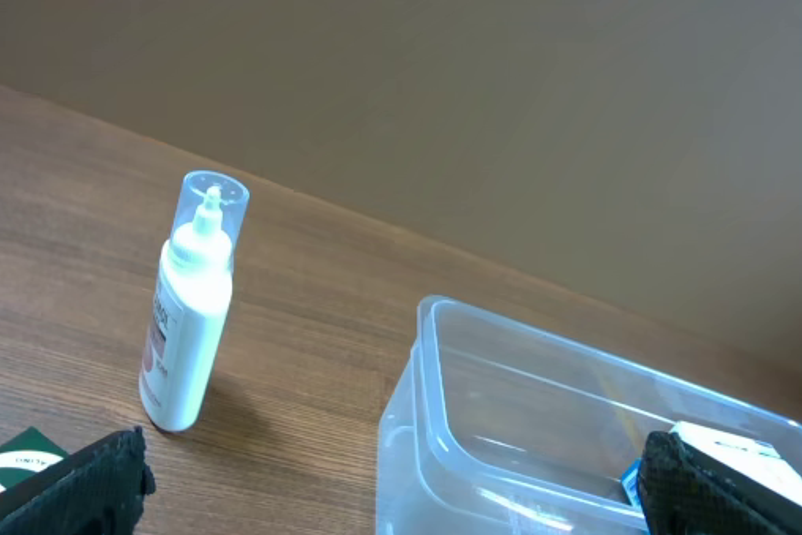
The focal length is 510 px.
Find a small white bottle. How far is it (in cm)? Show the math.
Position in the image: (196, 258)
Endpoints: (155, 295), (228, 308)
Size in the image = √((228 − 155)² + (308 − 295)²) = 74 px
True size ≈ 3.4 cm
Distance from the camera = focal length × true size ÷ size in the image = 510 × 3.4 ÷ 74 = 23.4 cm
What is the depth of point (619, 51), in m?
0.528
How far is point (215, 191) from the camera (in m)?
0.232
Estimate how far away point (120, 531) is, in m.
0.087
